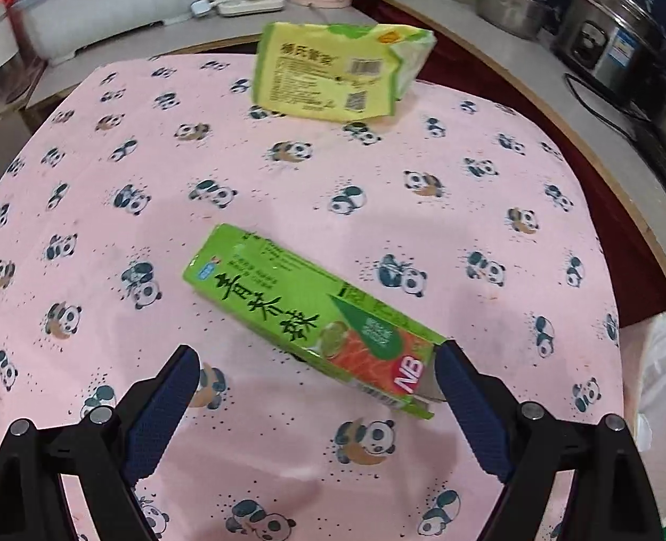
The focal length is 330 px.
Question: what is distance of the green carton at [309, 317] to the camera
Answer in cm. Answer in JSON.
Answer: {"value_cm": 17.9}

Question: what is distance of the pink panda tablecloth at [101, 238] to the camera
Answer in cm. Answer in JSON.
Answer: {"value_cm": 20.6}

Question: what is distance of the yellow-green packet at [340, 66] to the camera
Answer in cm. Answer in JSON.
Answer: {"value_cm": 26.4}

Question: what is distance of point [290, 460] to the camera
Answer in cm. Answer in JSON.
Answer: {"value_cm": 15.8}

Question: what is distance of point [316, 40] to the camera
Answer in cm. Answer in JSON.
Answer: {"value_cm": 24.2}

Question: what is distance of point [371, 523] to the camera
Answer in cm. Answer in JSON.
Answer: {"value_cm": 14.5}

